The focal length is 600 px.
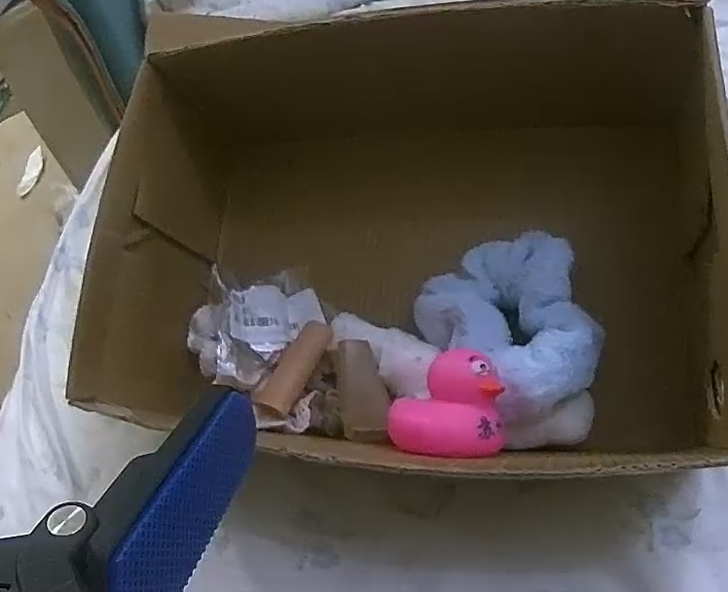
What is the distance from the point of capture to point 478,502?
266mm

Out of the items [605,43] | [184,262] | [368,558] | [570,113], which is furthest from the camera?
[184,262]

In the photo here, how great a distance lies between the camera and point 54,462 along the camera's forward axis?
34.9 cm

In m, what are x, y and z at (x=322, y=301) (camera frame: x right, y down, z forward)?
(-0.023, 0.003, 0.333)

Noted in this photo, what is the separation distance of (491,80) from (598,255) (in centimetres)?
10.4

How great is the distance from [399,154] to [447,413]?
0.567 ft

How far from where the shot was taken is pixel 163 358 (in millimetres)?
322

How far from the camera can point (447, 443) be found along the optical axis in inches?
8.64

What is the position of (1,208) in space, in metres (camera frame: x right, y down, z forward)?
(-1.159, -0.222, 1.622)

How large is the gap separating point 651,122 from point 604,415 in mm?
158

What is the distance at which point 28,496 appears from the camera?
13.32 inches

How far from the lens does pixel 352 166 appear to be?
0.35 metres

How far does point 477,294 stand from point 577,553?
0.13 meters

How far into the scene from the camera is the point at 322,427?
0.29 meters

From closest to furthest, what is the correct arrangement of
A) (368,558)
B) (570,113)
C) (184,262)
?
(368,558), (570,113), (184,262)

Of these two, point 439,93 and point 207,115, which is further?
point 207,115

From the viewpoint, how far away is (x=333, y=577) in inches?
10.37

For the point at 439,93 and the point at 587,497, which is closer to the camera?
the point at 587,497

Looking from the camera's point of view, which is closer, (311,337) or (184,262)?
(311,337)

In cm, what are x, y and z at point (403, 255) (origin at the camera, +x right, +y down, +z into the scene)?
(2.1, -2.2, 32.4)

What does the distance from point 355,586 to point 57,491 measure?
8.13 inches

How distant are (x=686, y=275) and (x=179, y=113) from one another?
0.29 meters

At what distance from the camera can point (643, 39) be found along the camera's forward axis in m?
0.22
